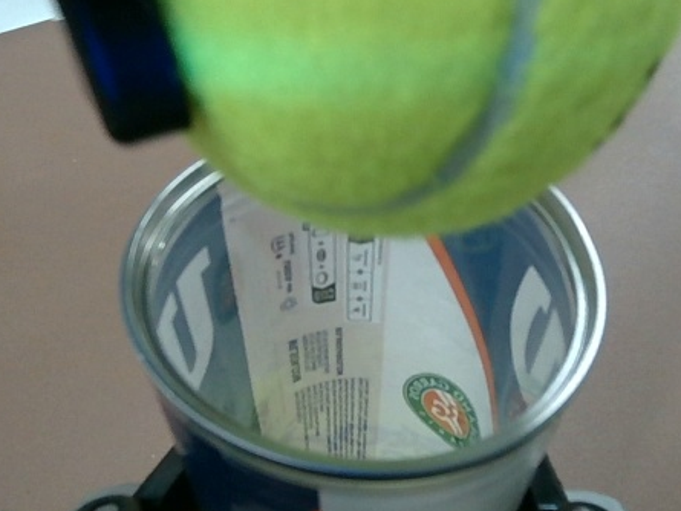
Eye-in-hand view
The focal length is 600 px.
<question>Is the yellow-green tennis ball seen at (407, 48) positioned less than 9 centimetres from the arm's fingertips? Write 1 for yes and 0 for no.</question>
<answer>0</answer>
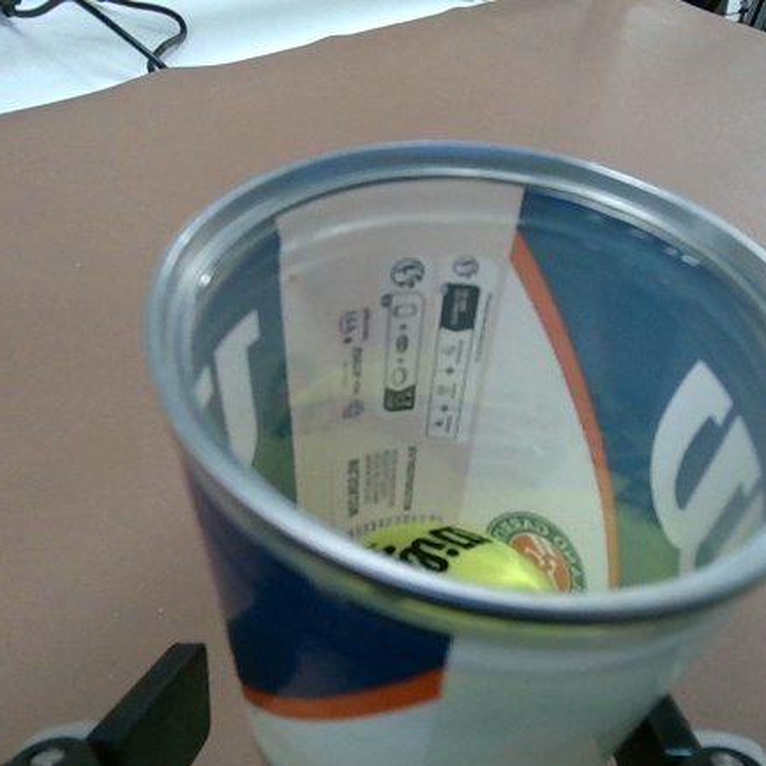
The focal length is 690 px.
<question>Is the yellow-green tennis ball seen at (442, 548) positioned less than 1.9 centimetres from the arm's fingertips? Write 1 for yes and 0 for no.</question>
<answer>0</answer>
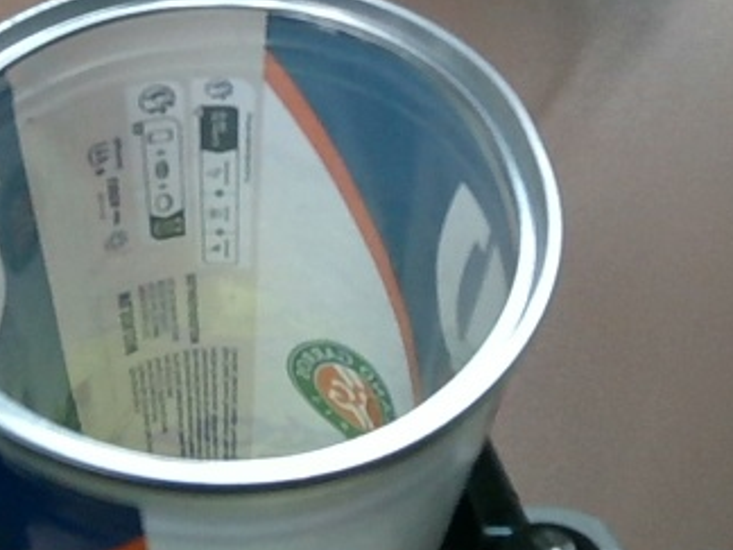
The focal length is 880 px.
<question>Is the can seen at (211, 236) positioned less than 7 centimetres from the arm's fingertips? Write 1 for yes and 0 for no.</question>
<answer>1</answer>
